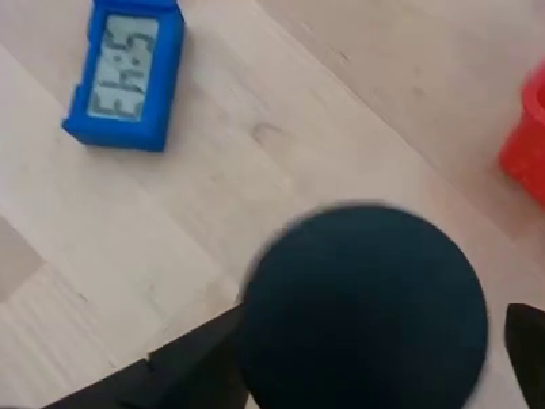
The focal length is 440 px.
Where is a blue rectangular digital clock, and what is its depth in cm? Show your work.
Location: (122, 73)
Edges: (84, 64), (177, 80)
Size in the image = √((177 − 84)² + (80 − 64)²) = 94 px
Real size ≈ 3.6 cm
Distance = focal length × real size / size in the image = 440 × 3.6 / 94 = 16.9 cm
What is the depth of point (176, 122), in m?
0.185
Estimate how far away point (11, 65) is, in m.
0.184
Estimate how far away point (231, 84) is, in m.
0.190
